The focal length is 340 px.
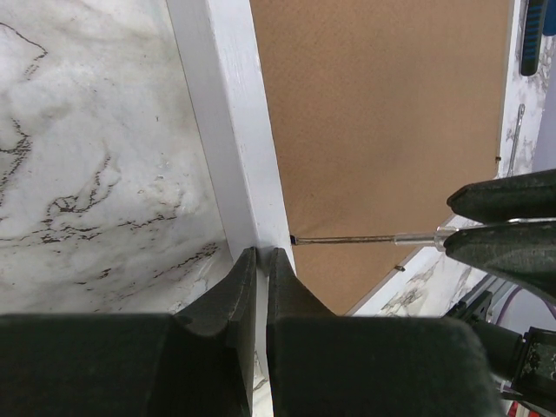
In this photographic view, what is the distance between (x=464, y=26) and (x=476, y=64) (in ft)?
0.143

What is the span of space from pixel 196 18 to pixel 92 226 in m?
0.080

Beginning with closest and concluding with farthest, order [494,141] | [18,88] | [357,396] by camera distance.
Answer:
1. [357,396]
2. [18,88]
3. [494,141]

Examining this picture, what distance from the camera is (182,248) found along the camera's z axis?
0.147 m

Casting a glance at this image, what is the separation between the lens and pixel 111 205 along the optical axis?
12.3cm

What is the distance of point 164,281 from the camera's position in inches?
5.68

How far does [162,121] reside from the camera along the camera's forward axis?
13.1 centimetres

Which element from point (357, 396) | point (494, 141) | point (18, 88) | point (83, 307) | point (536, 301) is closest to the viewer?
point (357, 396)

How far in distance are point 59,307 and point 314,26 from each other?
0.508 feet

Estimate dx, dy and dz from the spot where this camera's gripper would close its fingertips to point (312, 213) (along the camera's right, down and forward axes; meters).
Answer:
(0.023, -0.019, 0.027)

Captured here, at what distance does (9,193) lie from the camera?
10.2 cm

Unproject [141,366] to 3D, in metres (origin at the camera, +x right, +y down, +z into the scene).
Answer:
(-0.015, 0.016, 0.035)

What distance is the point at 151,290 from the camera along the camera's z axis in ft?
0.461

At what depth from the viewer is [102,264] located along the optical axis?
12.5 centimetres

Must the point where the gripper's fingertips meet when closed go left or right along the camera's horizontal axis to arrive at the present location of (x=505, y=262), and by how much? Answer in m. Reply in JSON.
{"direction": "right", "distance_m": 0.078}

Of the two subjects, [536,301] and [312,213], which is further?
[536,301]

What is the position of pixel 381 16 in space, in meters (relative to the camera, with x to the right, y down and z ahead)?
(0.056, -0.110, 0.188)

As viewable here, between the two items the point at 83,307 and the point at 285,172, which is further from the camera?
the point at 285,172

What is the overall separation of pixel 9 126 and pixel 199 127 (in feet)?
0.203

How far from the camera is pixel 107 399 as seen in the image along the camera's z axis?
0.029 metres

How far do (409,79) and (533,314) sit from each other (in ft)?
2.197

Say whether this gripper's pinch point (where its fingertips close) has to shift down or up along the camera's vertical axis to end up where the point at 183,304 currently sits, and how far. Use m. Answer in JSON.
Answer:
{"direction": "down", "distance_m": 0.022}

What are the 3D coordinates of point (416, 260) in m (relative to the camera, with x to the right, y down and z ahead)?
(0.110, 0.038, 0.275)

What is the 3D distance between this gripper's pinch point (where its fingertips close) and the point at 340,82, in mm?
97

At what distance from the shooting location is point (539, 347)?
39.0cm

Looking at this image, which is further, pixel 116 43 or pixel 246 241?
pixel 246 241

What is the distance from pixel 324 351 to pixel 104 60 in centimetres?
12.1
